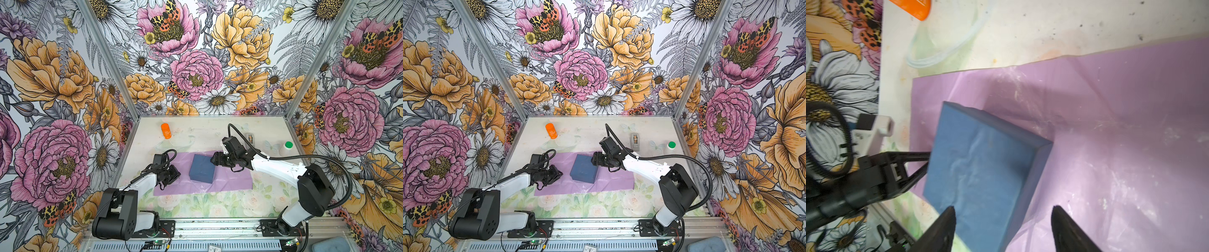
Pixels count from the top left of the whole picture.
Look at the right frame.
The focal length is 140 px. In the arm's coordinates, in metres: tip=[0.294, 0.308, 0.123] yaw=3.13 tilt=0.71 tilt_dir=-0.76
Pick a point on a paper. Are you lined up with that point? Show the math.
Paper: at (1122, 130)
Going straight down, the gripper lands at: (1023, 195)
Offset right in the image: about 0.077 m
Offset up in the image: about 0.053 m
Image right, in the arm's axes = (cos(yaw), sin(yaw)) = (cos(3.13), sin(3.13)) = (-1.000, 0.012)
Image up, in the arm's axes = (-sin(yaw), cos(yaw)) = (-0.012, -1.000)
Move = offset right * image right + offset up * image up = 0.077 * (-1.000, 0.012) + 0.053 * (-0.012, -1.000) = (-0.078, -0.052) m
New position = tip + move = (0.294, 0.308) + (-0.078, -0.052) = (0.216, 0.256) m
Length of the move = sqrt((-0.078)^2 + (-0.052)^2) = 0.094 m
Lined up (within 0.02 m)? 0.094 >= 0.02, so no
